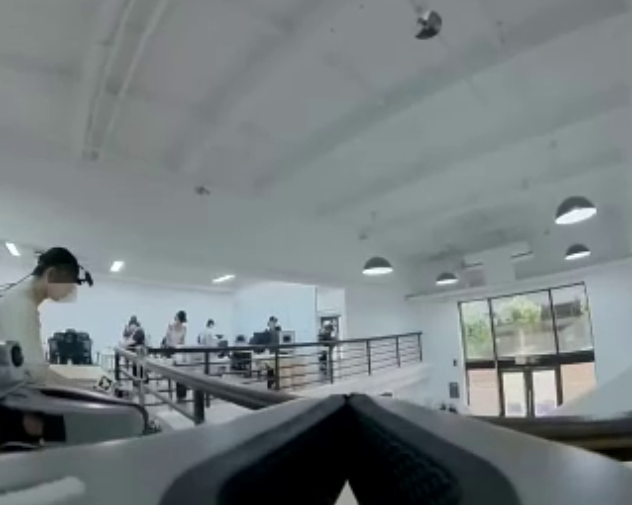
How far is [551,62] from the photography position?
2199mm

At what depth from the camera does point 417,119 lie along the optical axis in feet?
10.804

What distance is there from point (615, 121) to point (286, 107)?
4.263m

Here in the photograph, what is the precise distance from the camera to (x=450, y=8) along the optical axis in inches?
78.30

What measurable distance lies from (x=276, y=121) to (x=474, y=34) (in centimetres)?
234.3

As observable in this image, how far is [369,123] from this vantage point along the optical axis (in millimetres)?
3409

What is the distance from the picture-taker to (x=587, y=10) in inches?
62.56

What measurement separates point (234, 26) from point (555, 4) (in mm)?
2898

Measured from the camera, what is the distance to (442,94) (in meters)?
2.891

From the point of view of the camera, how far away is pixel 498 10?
1.897 metres

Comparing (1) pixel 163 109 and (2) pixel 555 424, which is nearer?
(2) pixel 555 424

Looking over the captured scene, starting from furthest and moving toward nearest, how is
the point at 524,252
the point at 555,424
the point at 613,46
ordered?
the point at 524,252 → the point at 613,46 → the point at 555,424

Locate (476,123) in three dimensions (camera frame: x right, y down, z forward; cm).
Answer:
(195.8, -162.6, 320.9)

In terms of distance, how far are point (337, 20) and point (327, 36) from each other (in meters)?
0.180

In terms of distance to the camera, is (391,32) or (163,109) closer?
(391,32)

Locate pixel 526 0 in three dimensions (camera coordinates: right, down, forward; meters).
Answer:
(1.739, -2.229, 1.736)

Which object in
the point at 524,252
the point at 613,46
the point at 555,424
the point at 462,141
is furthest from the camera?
the point at 524,252

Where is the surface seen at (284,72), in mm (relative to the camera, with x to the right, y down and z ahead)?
(-361, -1813, 2779)

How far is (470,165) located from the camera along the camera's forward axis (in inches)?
153.53

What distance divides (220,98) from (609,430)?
3.745m

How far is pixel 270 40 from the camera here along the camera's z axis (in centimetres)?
243.4

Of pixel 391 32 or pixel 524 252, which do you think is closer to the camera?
pixel 391 32

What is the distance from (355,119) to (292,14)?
4.749ft
